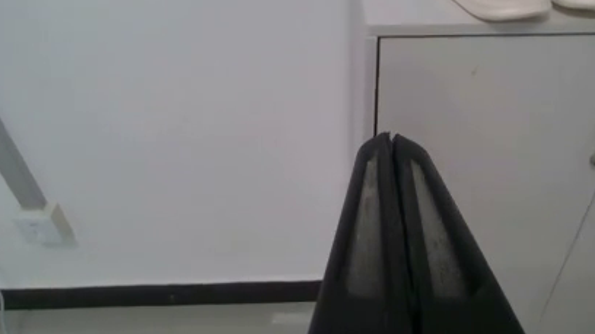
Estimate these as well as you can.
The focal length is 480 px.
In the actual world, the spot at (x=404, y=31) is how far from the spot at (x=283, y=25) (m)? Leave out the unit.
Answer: 0.304
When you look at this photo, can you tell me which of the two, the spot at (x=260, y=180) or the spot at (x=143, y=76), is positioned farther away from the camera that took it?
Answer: spot at (x=260, y=180)
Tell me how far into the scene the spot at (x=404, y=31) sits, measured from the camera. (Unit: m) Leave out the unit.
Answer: 0.348
